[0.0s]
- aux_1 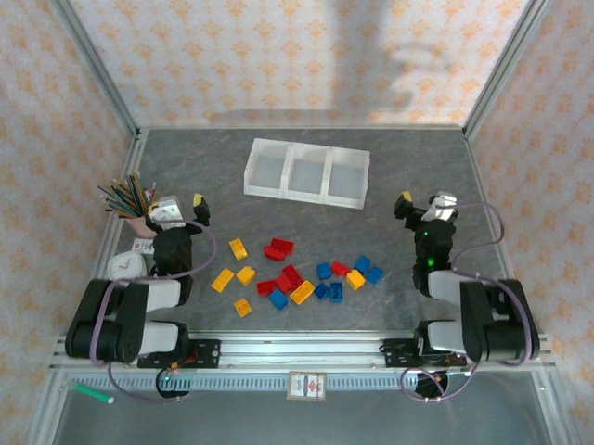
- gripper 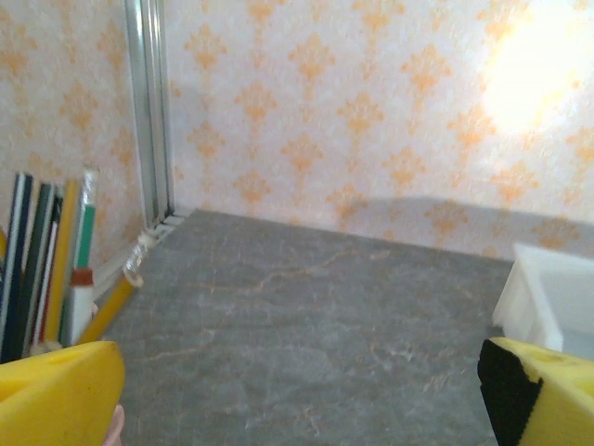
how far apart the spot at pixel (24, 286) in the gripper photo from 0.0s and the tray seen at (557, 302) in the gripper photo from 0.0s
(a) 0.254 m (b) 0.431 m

(b)

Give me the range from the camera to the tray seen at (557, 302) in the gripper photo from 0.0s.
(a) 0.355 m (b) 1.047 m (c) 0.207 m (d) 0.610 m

(a)

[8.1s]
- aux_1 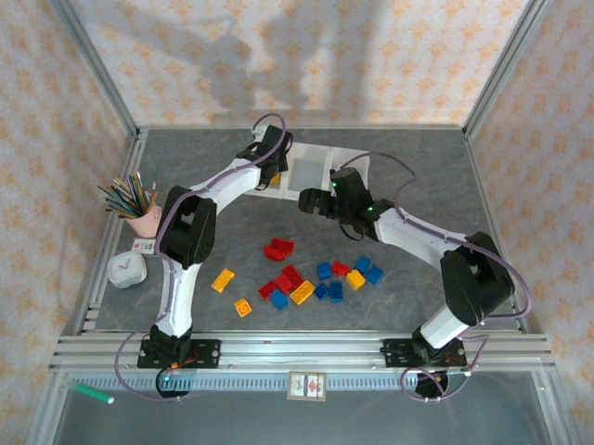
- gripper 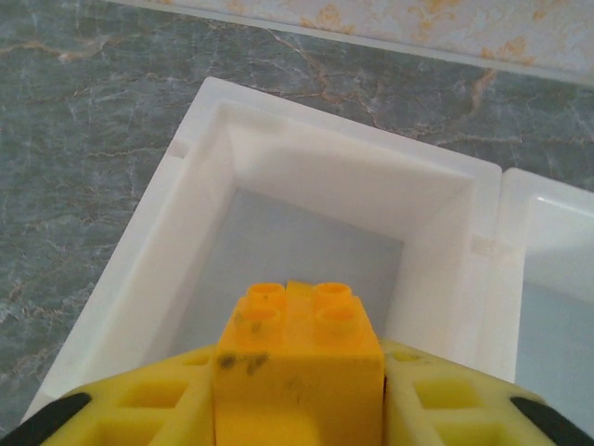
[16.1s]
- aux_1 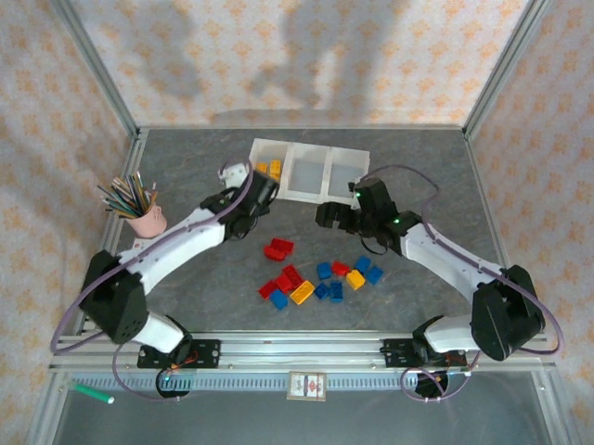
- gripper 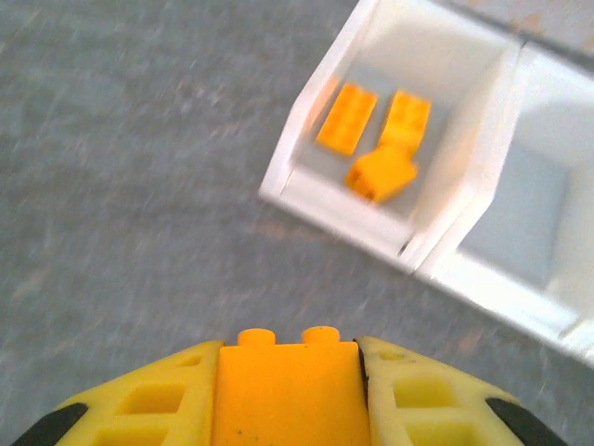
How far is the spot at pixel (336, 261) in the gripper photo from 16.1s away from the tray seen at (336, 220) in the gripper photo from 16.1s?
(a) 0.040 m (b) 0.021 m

(a)

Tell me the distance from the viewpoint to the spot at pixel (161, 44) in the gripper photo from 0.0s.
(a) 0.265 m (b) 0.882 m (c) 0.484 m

(c)

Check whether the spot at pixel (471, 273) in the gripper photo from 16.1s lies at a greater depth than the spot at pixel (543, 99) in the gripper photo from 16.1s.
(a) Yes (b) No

(b)

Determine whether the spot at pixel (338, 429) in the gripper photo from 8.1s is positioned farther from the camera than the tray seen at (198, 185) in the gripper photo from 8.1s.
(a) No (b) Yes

(a)

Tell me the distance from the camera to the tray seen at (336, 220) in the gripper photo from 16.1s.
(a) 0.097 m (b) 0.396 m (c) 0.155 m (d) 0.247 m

(d)

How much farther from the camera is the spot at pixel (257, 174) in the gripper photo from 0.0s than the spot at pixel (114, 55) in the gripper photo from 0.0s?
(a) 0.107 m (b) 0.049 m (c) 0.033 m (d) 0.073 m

(a)

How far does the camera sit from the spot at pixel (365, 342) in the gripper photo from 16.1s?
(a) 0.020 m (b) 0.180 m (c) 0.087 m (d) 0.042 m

(c)

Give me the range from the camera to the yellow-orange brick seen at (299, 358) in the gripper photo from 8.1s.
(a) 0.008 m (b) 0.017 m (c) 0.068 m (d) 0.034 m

(c)

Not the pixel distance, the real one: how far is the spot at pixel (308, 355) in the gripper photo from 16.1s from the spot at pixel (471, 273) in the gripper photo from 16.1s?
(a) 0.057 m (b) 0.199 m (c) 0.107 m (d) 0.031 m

(b)

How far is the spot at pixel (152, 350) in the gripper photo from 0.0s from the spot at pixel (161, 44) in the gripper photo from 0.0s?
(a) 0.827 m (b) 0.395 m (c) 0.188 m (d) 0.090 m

(b)

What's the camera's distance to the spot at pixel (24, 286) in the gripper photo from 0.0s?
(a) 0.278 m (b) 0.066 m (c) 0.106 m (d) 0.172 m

(d)

